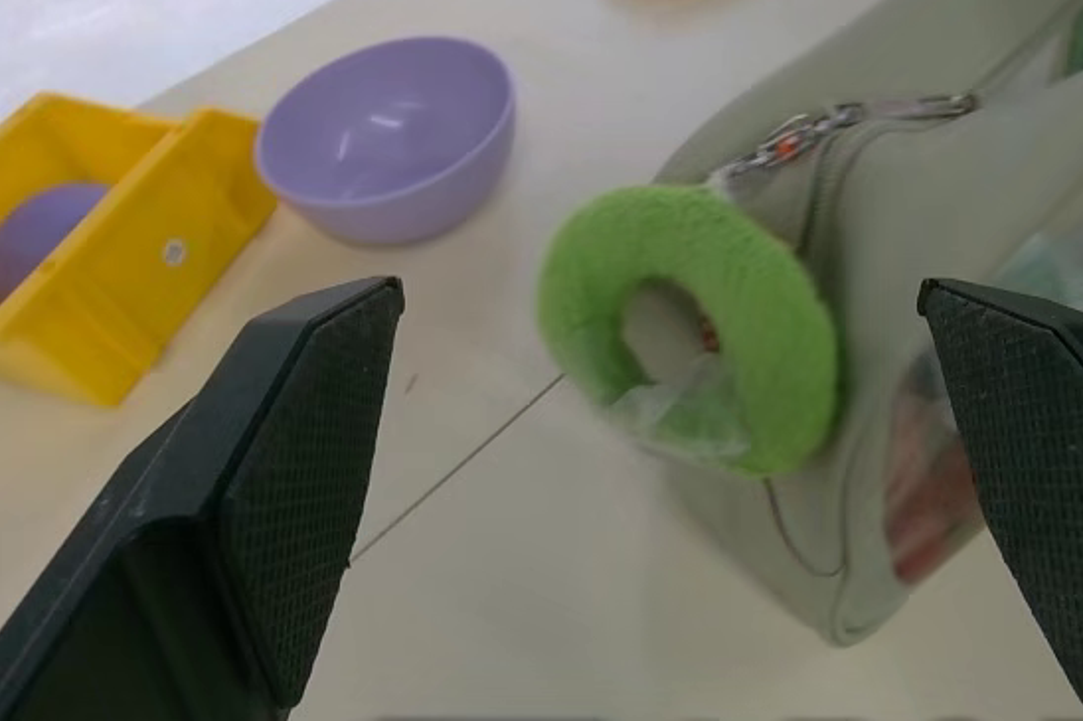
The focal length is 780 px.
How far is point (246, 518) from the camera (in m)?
0.061
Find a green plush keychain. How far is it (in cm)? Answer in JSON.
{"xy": [686, 238], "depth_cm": 16.4}
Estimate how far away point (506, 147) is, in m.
0.388
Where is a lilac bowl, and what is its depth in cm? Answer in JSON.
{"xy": [388, 143], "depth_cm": 43.1}
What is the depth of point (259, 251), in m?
0.415
